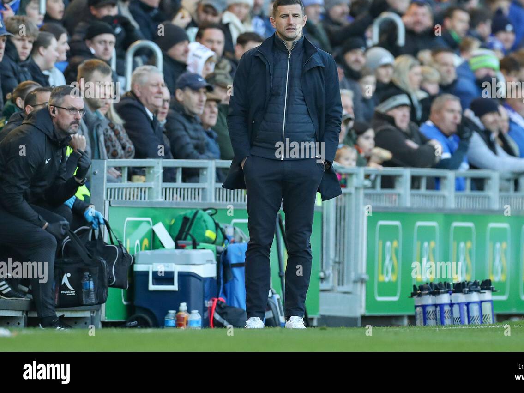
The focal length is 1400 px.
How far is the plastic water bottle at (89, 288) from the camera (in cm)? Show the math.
Endpoints: (87, 271), (89, 305)
True size ≈ 27.5 cm
Apparent size = √((89 - 87)² + (305 - 271)²) = 34 px
Depth = focal length × true size / apparent size = 1400 × 27.5 / 34 = 1132.4 cm
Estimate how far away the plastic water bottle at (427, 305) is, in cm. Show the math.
Endpoints: (424, 283), (427, 326)
True size ≈ 39.6 cm
Apparent size = √((427 - 424)² + (326 - 283)²) = 43 px
Depth = focal length × true size / apparent size = 1400 × 39.6 / 43 = 1289.3 cm
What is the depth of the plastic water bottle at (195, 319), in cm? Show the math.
Endpoints: (194, 309), (194, 328)
True size ≈ 16.8 cm
Apparent size = 328 - 309 = 19 px
Depth = focal length × true size / apparent size = 1400 × 16.8 / 19 = 1237.9 cm
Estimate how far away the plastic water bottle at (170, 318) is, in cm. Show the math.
Endpoints: (170, 310), (170, 327)
True size ≈ 15.8 cm
Apparent size = 327 - 310 = 17 px
Depth = focal length × true size / apparent size = 1400 × 15.8 / 17 = 1301.2 cm
